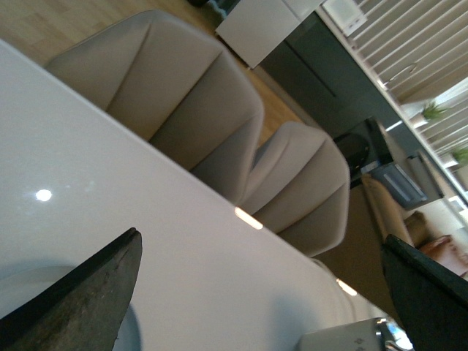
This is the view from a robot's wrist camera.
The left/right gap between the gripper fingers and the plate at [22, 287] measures 9.6 in left.
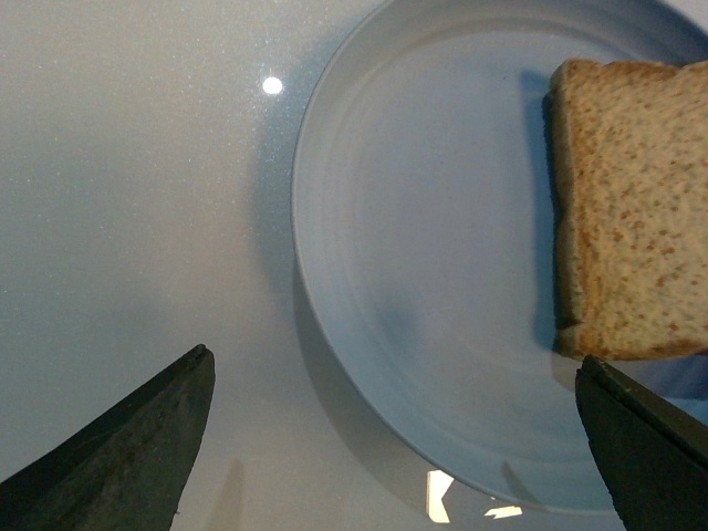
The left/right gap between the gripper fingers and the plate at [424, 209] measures 0.7 in right.
